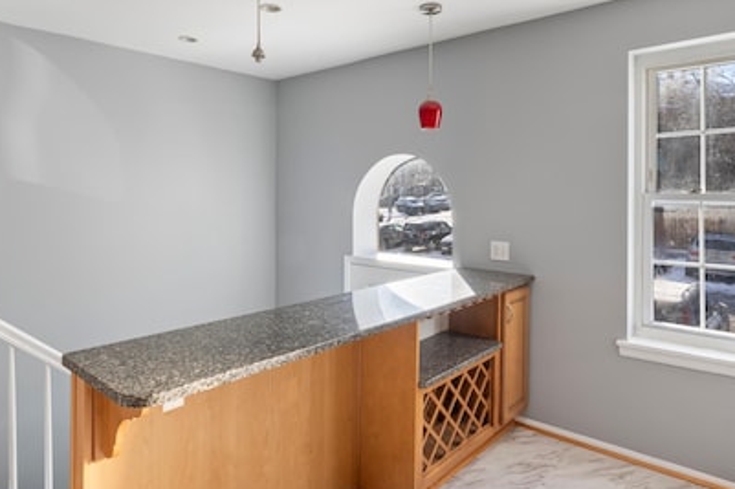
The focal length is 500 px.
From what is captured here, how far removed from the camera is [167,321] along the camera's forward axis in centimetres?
374

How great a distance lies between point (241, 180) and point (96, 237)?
1.25 m

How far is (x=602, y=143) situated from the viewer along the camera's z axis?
264cm

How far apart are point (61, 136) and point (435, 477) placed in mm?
2892

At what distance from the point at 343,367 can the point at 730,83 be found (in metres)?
2.23

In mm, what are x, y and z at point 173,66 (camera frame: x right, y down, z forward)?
(-1464, -1340, 3544)

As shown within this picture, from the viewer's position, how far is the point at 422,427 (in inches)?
86.0

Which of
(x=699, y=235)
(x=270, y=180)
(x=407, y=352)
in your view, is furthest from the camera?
(x=270, y=180)

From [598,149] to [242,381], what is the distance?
2.12m

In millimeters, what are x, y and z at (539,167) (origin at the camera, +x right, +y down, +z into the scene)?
(973, -450, 2868)

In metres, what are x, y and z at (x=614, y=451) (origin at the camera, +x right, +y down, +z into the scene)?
(1.25, 1.04, 2.74)

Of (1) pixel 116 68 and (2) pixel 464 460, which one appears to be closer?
(2) pixel 464 460

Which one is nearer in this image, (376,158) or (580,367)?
(580,367)

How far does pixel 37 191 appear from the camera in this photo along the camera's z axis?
294cm

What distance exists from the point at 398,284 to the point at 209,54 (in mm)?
2199

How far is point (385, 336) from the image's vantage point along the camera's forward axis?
2.12 m

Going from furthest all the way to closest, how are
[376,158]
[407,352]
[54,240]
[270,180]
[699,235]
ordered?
[270,180], [376,158], [54,240], [699,235], [407,352]

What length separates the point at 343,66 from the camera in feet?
12.4

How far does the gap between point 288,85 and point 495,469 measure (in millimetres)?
3243

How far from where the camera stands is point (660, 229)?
2630mm

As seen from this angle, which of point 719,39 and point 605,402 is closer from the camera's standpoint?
point 719,39

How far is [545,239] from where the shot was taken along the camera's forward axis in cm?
289

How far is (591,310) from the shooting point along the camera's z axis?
2766mm
